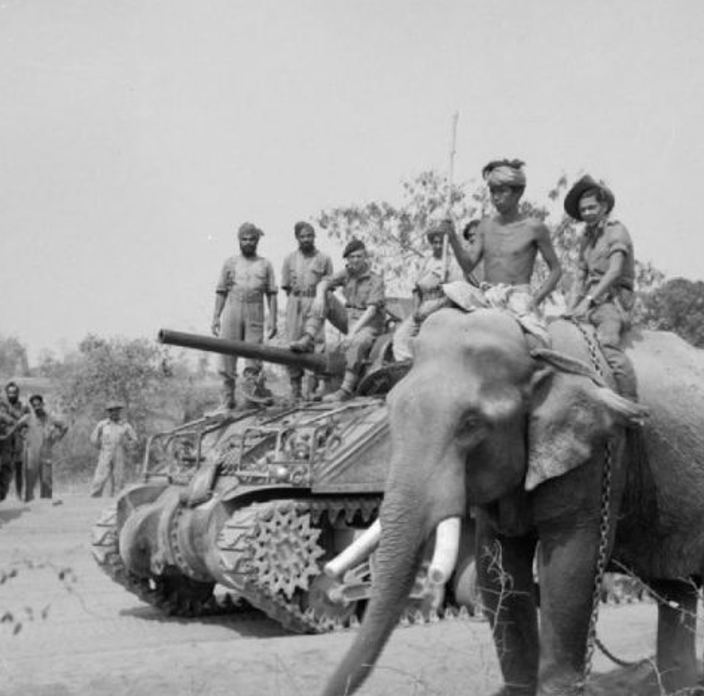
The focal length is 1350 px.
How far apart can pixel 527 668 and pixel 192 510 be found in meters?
4.67

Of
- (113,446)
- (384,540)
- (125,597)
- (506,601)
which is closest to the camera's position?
(384,540)

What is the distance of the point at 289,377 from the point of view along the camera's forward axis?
1369 centimetres

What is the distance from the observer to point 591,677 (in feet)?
28.9

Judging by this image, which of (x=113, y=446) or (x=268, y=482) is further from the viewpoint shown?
(x=113, y=446)

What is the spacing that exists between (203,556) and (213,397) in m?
21.6

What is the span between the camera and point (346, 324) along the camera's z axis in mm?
13367

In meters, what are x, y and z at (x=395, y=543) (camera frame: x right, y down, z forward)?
(0.20, 0.90, 6.20)

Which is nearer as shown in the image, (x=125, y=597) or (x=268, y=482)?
(x=268, y=482)

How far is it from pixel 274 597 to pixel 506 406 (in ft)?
15.6

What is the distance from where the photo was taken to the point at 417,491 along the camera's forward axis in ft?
20.5

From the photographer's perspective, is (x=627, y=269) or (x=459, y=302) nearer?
(x=459, y=302)

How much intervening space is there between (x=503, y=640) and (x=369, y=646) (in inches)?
59.3

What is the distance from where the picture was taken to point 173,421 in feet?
104

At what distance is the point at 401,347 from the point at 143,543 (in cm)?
296

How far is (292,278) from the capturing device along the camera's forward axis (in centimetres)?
1390

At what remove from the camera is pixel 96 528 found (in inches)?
494

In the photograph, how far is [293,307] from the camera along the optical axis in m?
13.9

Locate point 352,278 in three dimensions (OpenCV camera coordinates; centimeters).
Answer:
(0, -68, 1321)

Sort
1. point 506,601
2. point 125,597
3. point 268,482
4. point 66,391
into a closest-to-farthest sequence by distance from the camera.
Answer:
point 506,601 → point 268,482 → point 125,597 → point 66,391

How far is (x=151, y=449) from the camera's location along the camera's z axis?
13117mm

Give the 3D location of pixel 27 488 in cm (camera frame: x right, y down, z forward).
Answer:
(-506, 220, 2119)

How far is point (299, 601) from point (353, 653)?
5139 millimetres
